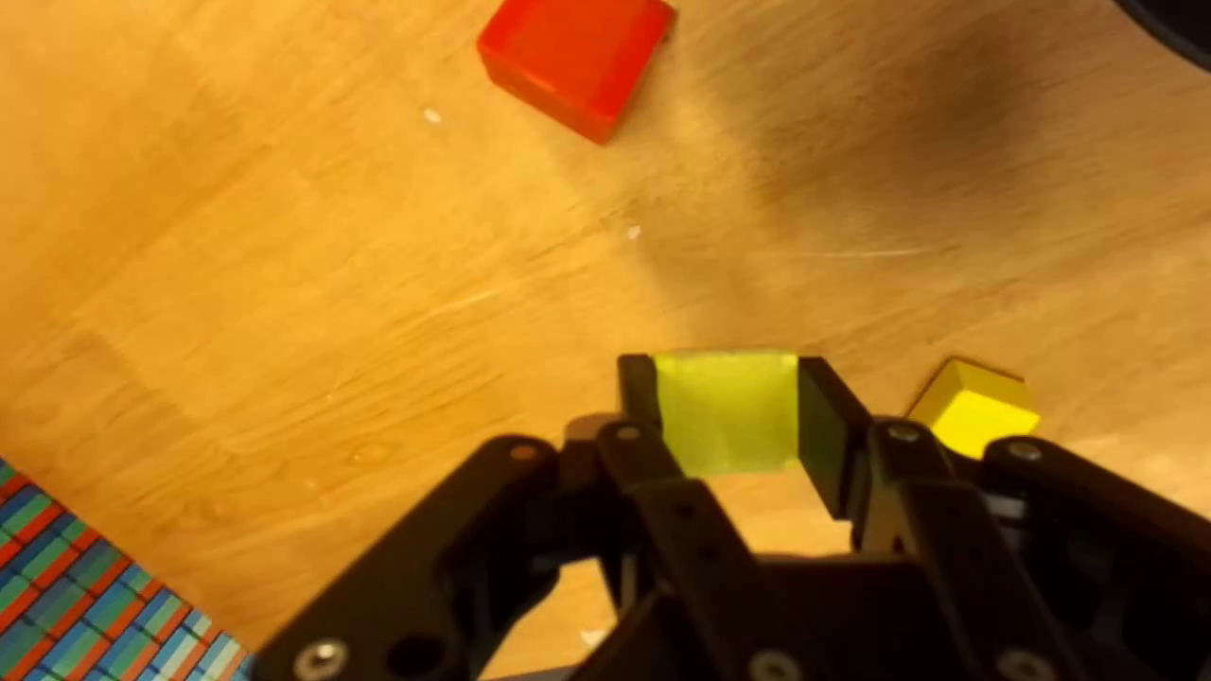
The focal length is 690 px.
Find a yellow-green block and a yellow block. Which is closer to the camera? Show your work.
Yellow-green block: at (725, 391), depth ~ 16.0 cm
Yellow block: at (973, 408), depth ~ 22.5 cm
Depths: 16.0 < 22.5
Closer: yellow-green block
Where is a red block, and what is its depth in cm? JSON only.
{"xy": [565, 48], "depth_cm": 17.6}
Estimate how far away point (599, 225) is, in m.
0.236
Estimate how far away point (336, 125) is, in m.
0.235
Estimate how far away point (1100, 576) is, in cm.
10.8
